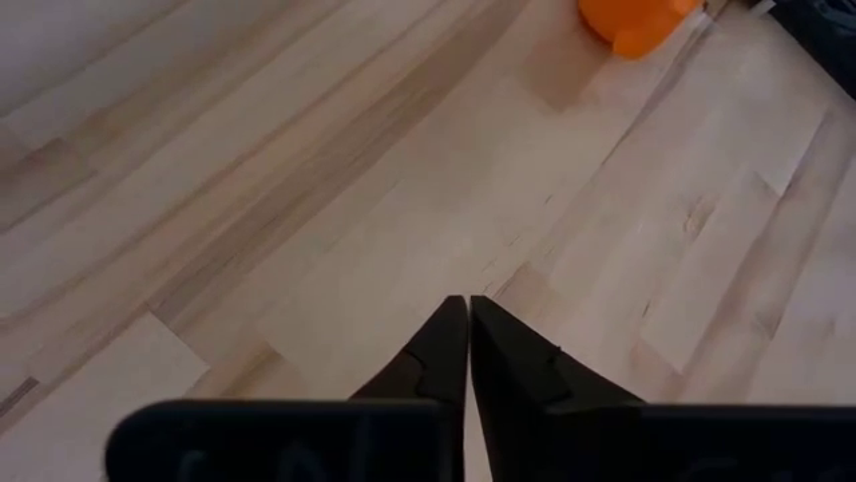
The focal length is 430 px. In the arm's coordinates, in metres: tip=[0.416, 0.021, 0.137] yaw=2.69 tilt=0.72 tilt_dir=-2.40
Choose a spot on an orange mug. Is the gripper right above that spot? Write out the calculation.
Orange mug: pixel (634, 24)
Going straight down, the gripper lands at: (369, 355)
Gap right in the picture ~ 0.169 m
Gap up in the picture ~ 0.229 m
Picture right, in the arm's axes = (cos(yaw), sin(yaw)) = (cos(2.69), sin(2.69)) = (-0.900, 0.436)
Picture up, in the arm's axes = (-sin(yaw), cos(yaw)) = (-0.436, -0.900)
Move = gap right * picture right + gap up * picture up = 0.169 * (-0.900, 0.436) + 0.229 * (-0.436, -0.900) = (-0.252, -0.132) m
Goal = tip + move = (0.416, 0.021) + (-0.252, -0.132) = (0.164, -0.111) m
Length of the move = sqrt((-0.252)**2 + (-0.132)**2) = 0.284 m
Lined up (within 0.02 m)? 0.284 >= 0.02, so no
